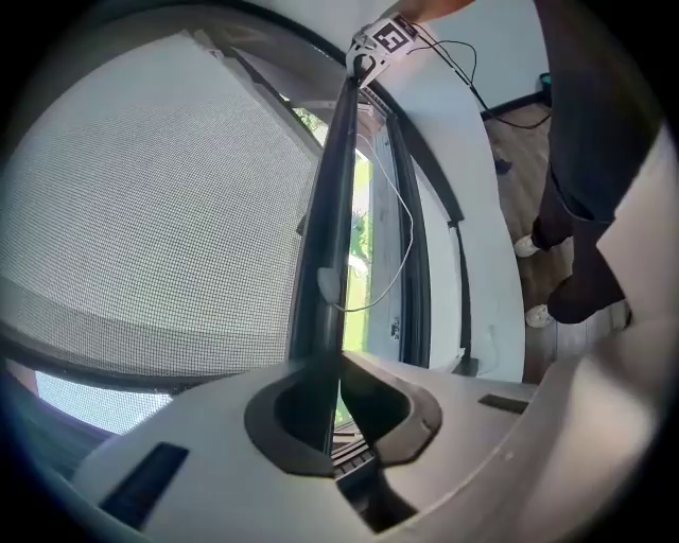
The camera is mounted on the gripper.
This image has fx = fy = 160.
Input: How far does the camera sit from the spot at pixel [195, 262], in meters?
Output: Approximately 0.236 m.
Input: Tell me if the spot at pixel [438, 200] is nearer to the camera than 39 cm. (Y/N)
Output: N.
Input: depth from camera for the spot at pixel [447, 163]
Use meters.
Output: Approximately 0.577 m.
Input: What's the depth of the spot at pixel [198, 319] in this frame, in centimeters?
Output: Approximately 23.1 cm.
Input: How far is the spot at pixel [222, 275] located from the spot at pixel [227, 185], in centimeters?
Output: Approximately 20.1 cm.
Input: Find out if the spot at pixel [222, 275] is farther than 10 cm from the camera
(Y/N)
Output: Y.
